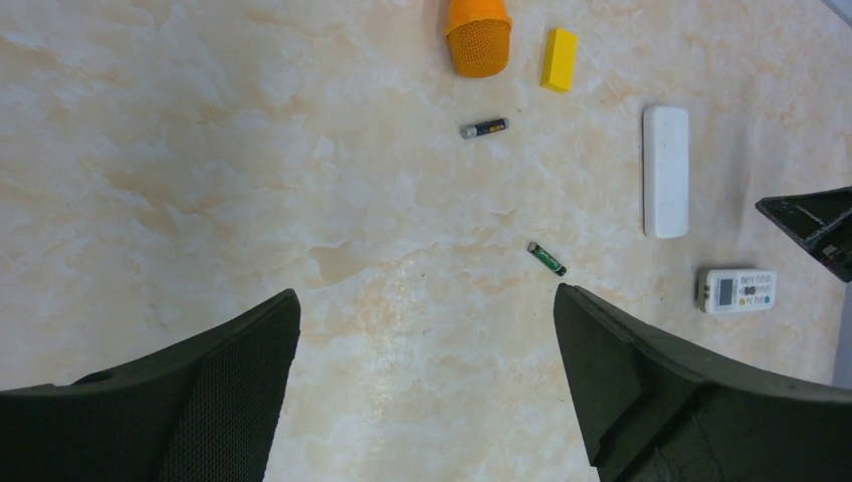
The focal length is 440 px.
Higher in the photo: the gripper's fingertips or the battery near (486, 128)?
The battery near (486, 128)
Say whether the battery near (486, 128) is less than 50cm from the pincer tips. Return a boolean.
True
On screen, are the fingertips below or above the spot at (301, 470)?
Above
